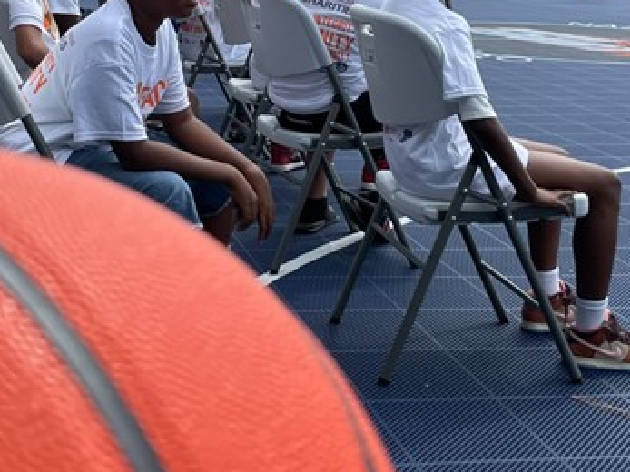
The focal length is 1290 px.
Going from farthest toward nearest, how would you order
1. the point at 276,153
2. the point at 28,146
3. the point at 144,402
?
the point at 276,153 → the point at 28,146 → the point at 144,402

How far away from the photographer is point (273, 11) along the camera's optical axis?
556cm

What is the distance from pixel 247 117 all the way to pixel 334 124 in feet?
5.28

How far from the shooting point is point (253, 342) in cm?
110

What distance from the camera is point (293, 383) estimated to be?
3.60ft

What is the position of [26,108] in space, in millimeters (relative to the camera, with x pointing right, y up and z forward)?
(-880, 388, 3846)

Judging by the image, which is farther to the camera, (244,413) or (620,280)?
(620,280)

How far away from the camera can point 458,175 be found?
14.6 ft

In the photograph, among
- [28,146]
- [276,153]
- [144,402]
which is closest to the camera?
[144,402]

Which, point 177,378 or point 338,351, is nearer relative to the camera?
point 177,378

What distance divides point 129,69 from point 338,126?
1.98m

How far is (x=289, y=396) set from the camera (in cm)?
108

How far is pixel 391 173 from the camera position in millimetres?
4737

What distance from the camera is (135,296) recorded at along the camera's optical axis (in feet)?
3.50

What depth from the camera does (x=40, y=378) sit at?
951 mm

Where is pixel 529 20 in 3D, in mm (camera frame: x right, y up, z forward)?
(2813, 2855, 17177)

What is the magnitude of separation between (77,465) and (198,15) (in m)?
7.07

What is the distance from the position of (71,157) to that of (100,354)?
3.15 m

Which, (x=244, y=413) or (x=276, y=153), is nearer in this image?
(x=244, y=413)

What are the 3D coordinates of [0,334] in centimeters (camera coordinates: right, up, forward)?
(-24, -7, 97)

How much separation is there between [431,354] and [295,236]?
5.14 ft

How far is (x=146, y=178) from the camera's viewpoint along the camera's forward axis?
3.97 meters

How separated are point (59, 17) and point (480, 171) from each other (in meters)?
3.64
